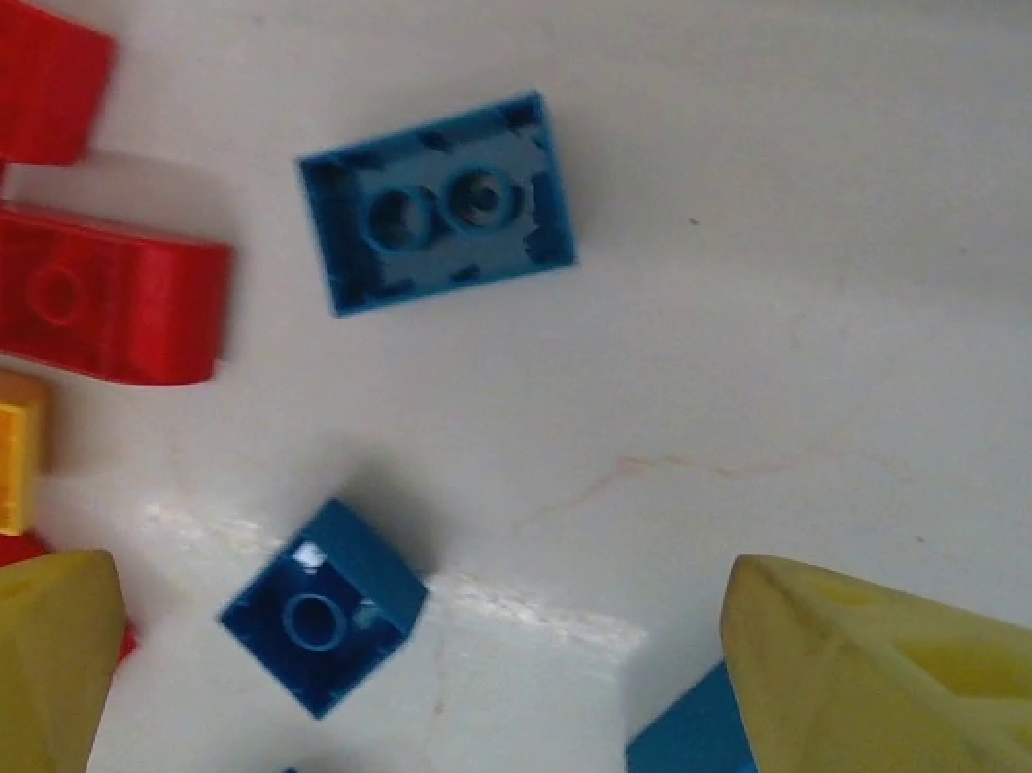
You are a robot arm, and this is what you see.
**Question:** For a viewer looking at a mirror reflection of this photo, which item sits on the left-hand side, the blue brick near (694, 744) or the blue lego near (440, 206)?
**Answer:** the blue brick

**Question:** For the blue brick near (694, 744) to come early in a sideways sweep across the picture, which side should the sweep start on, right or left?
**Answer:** right

